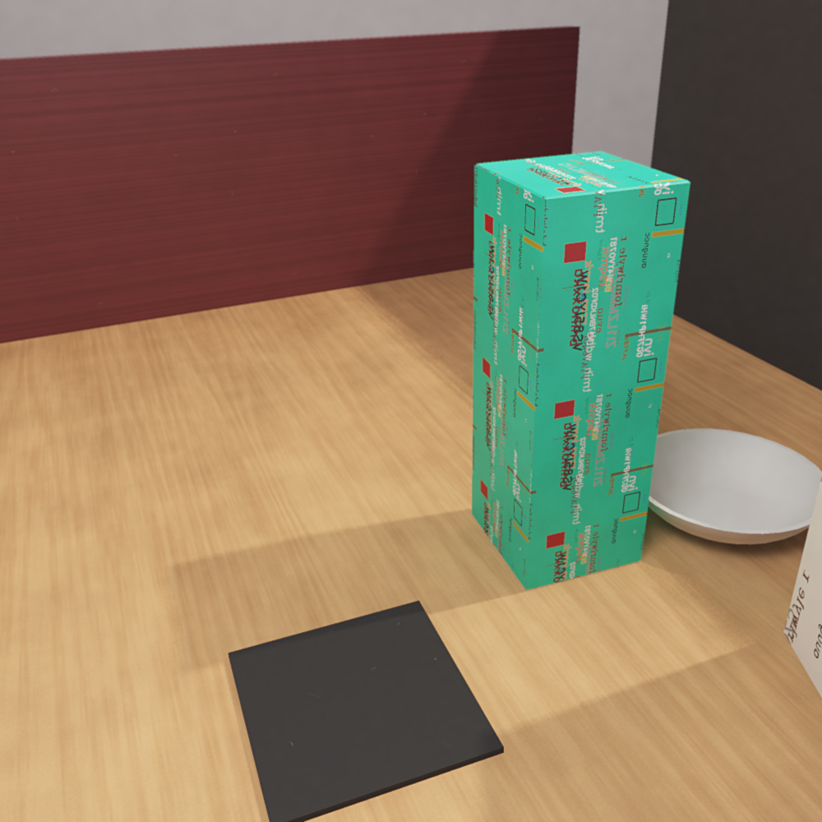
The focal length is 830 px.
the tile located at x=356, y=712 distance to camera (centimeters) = 35.8
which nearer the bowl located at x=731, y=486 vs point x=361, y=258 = bowl located at x=731, y=486
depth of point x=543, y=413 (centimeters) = 38.1
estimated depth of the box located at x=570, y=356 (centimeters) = 37.2
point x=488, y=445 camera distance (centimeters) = 44.3
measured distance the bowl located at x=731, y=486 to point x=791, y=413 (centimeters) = 12.5
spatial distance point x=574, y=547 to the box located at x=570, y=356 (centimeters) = 11.0
